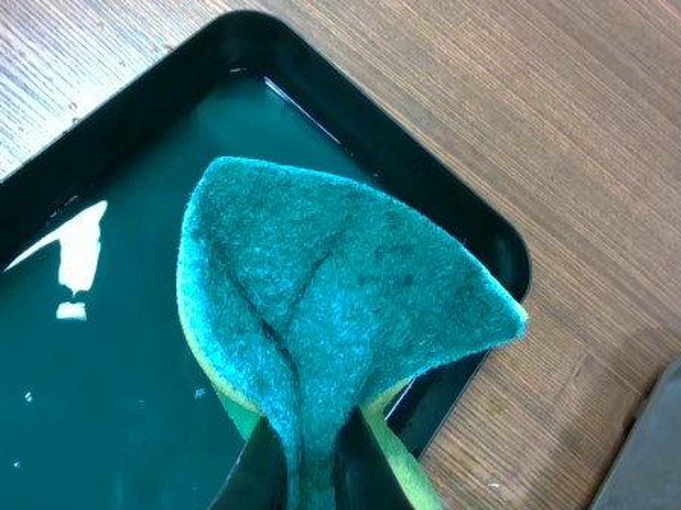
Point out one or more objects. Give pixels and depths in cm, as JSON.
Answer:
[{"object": "small black tray", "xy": [437, 181], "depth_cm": 23.4}]

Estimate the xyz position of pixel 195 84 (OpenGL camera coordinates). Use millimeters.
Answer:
(-69, 81, -230)

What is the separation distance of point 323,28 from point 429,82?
0.070m

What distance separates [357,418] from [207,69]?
0.650ft

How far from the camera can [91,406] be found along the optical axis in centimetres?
19.5

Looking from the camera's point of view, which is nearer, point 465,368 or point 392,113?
point 465,368

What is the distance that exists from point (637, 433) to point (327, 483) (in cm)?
24.2

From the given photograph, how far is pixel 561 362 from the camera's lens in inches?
10.50

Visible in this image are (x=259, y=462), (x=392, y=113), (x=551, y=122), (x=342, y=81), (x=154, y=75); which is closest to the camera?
(x=259, y=462)

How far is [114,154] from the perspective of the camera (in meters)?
0.214

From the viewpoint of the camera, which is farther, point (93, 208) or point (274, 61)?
point (274, 61)

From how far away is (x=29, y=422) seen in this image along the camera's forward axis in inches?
7.35

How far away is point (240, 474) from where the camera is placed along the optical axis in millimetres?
66

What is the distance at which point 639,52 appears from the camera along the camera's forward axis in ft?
1.163

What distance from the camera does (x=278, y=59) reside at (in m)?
0.238

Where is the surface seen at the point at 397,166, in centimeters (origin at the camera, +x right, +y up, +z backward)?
(2.7, 4.3, -24.2)

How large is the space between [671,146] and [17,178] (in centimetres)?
37.8

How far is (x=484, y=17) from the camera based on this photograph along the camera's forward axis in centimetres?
32.1
